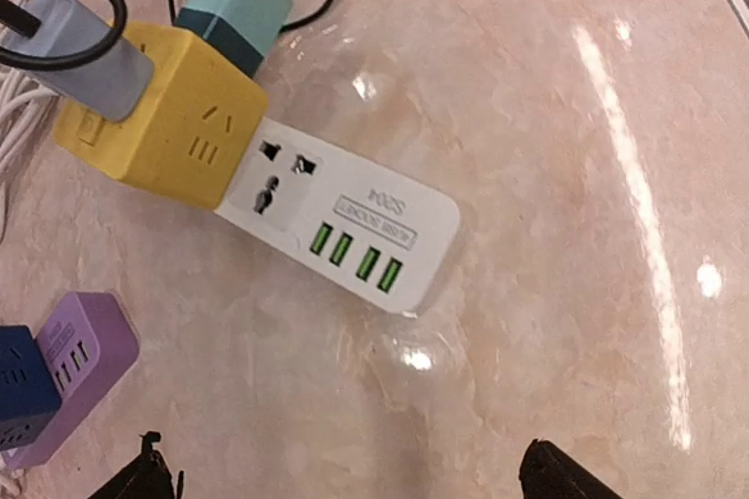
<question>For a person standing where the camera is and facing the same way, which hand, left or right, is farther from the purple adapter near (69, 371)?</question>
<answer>right</answer>
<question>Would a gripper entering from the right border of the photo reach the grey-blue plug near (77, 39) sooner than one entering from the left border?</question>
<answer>no</answer>
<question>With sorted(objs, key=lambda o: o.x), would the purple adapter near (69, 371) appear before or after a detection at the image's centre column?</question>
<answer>before</answer>
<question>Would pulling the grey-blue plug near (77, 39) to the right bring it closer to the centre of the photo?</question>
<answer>yes</answer>
